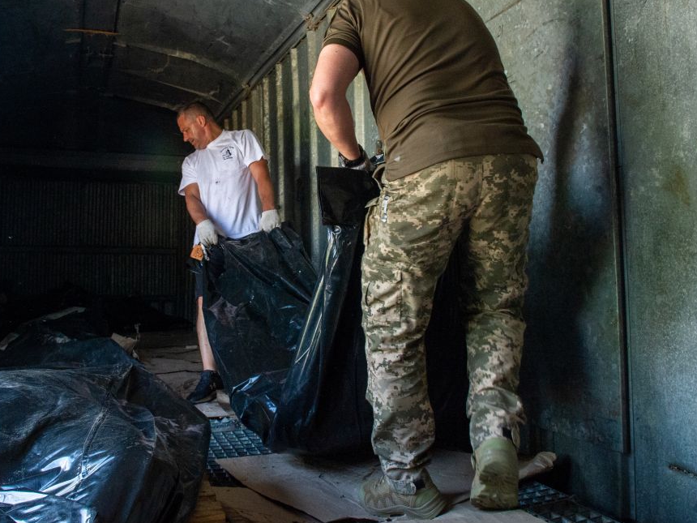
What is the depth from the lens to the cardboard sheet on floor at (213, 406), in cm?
309.4
